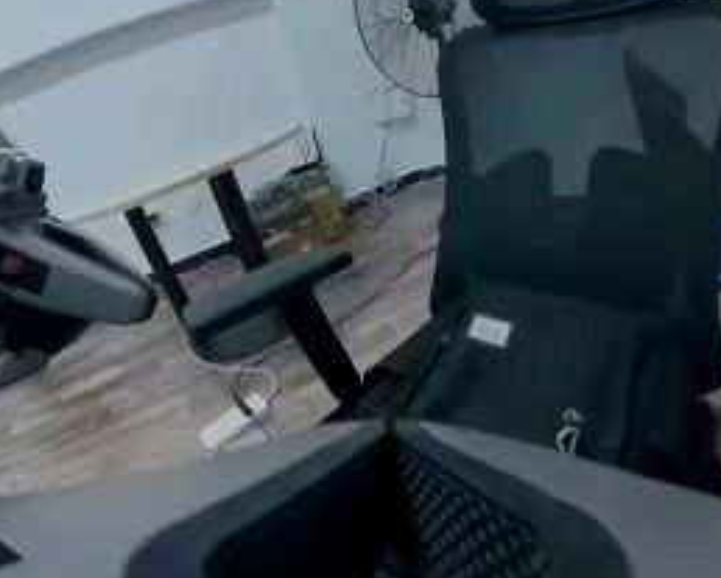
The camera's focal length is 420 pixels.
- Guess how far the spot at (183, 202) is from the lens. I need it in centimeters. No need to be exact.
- 242cm, roughly.
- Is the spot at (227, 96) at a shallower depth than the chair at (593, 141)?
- No.
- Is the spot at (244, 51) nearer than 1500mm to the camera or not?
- No.
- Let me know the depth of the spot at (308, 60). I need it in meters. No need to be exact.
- Estimated at 2.27m.
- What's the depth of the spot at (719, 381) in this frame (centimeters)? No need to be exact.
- Estimated at 45cm.
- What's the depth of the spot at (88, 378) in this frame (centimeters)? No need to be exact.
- That's 178cm.
